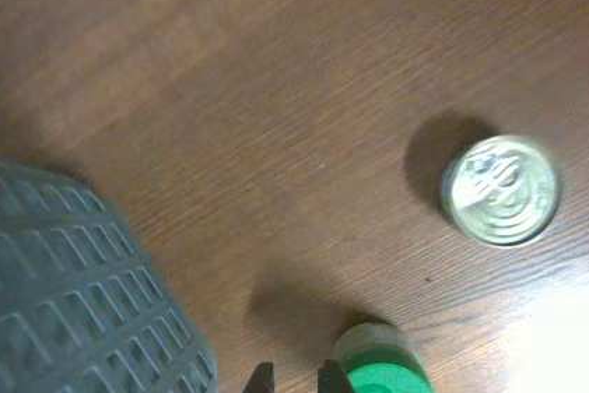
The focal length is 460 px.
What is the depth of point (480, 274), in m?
0.340
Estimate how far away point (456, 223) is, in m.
0.312
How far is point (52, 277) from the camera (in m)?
0.224
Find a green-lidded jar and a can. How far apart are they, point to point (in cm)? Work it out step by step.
Green-lidded jar: at (371, 351), depth ≈ 28.3 cm
Can: at (501, 192), depth ≈ 30.4 cm
Gap across the image ≈ 13.5 cm
Depth gap = 30.4 − 28.3 = 2.1 cm
Distance = √(gap across the image² + depth gap²) = √(13.5² + 2.1²) = 13.7 cm
